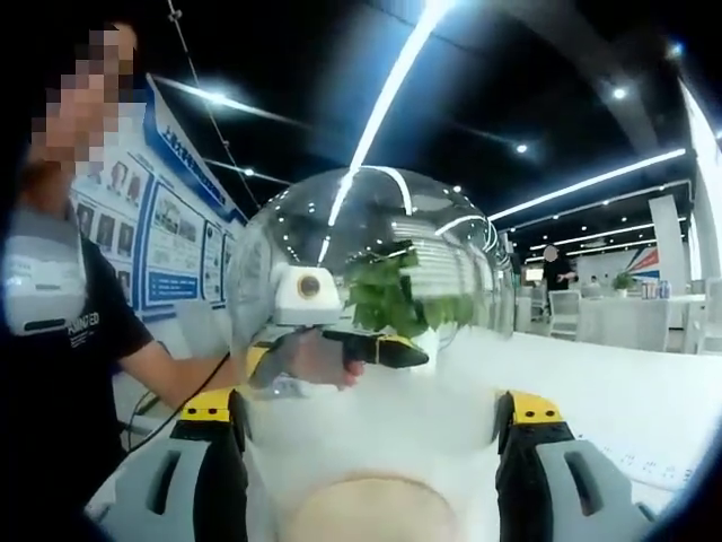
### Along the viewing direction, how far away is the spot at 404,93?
It's about 1847 millimetres away.

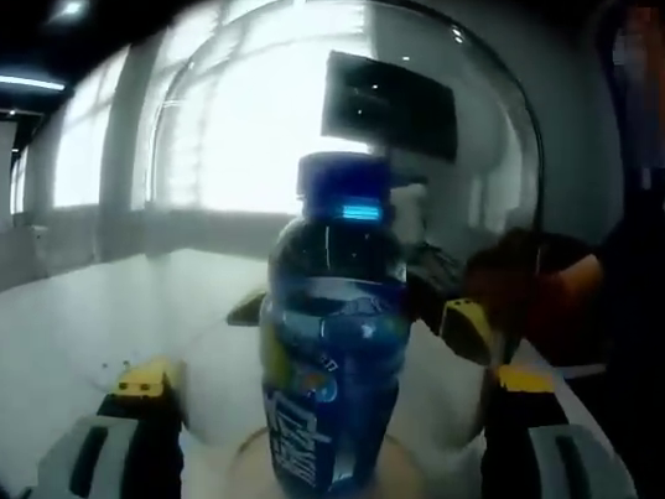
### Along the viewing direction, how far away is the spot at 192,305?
It's about 492 millimetres away.

